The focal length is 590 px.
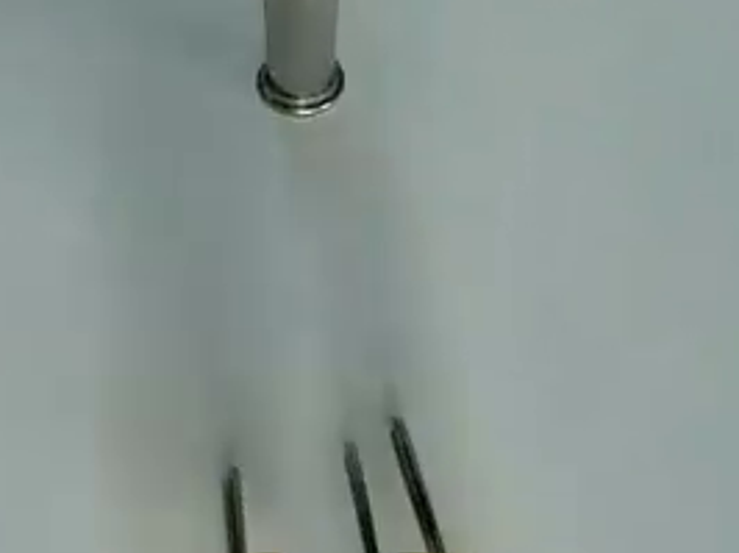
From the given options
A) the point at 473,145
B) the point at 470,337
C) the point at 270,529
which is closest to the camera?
the point at 270,529

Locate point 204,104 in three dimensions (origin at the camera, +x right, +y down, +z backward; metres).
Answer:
(-0.050, -0.053, -0.170)

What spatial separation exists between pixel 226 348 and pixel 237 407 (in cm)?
1.5

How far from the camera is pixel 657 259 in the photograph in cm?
16.7

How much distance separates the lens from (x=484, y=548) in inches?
5.23

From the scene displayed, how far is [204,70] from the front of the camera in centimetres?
17.5

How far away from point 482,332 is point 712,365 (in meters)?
0.077

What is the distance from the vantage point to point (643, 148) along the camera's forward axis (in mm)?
182

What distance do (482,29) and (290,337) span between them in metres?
0.128

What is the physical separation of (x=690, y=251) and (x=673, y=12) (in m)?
0.119

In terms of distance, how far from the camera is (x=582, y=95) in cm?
18.7

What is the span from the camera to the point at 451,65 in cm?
18.5

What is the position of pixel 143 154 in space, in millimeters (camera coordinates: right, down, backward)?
(-66, -37, -162)

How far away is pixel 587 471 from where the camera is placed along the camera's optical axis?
142 millimetres

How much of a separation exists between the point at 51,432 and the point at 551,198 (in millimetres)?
155

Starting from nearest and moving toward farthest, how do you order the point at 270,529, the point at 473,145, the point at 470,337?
the point at 270,529, the point at 470,337, the point at 473,145

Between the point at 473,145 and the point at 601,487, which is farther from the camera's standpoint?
the point at 473,145

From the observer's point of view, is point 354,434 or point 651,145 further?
point 651,145

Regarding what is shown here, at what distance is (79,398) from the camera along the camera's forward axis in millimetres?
135

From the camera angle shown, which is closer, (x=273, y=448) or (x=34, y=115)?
(x=273, y=448)

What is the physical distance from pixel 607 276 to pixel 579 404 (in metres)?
0.039

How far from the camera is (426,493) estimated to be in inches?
5.36

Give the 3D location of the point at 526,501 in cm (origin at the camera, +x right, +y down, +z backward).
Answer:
(4.1, 5.6, -13.8)
